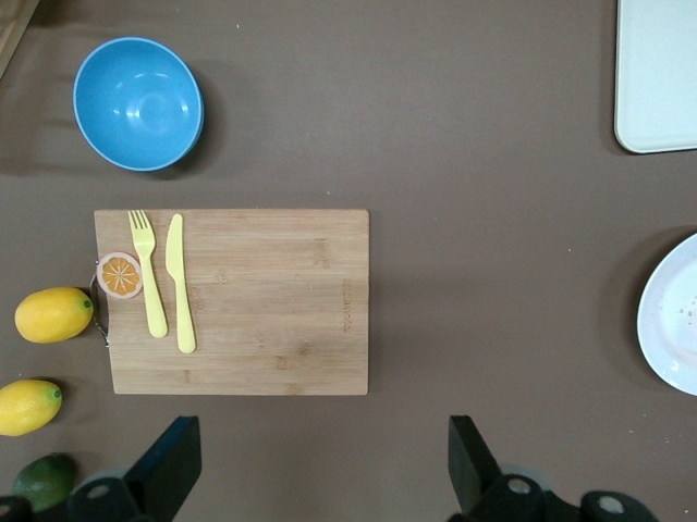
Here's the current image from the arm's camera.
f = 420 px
* **shift to point the gripper at the orange slice at pixel (120, 276) (metres; count right and down as positive):** [-0.275, -0.018]
* **fingertip-to-cutting board at pixel (277, 277) distance (metres):** 0.368
* **jaws-to-yellow knife at pixel (175, 236) translation (metres; positive means right and down and forward):** [-0.203, -0.067, +0.350]
